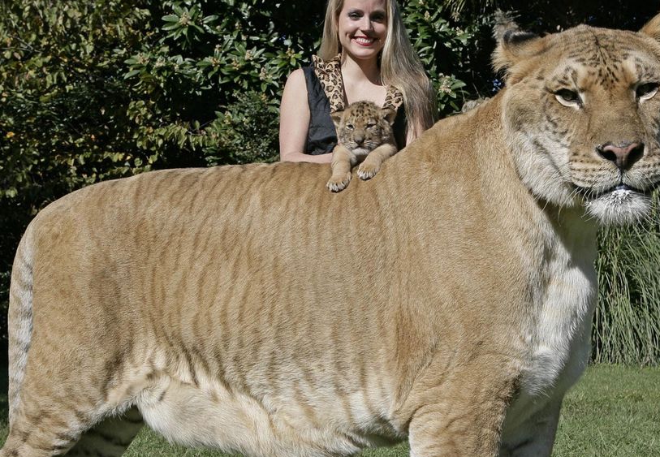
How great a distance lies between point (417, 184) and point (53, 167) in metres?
11.5

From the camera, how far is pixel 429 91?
546 cm

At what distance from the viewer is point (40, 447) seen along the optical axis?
4757mm

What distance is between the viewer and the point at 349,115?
16.7 feet

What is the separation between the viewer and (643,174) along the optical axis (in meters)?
3.77

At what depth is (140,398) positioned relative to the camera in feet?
15.4

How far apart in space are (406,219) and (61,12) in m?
11.7

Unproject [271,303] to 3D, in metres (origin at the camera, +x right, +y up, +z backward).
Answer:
(-0.26, -0.33, -4.53)

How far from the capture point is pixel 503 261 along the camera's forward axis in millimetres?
4052

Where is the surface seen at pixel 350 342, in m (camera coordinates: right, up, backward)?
(0.09, -0.48, -4.32)

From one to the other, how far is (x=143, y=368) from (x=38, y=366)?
0.49 meters

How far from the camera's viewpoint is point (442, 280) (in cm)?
412

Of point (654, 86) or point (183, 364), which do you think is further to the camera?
point (183, 364)

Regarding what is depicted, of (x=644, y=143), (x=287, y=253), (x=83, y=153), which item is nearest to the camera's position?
(x=644, y=143)

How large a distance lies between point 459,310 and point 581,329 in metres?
0.53

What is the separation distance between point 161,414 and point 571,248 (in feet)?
6.45

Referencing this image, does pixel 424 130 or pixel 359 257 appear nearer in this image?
pixel 359 257

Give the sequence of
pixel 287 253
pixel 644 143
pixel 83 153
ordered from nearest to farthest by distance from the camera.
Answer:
pixel 644 143
pixel 287 253
pixel 83 153

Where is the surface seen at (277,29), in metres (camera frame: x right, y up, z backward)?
(-0.74, 2.80, -14.66)

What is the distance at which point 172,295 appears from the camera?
4.70 metres

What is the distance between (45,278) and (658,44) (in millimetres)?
2899

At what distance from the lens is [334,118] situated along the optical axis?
17.3 ft
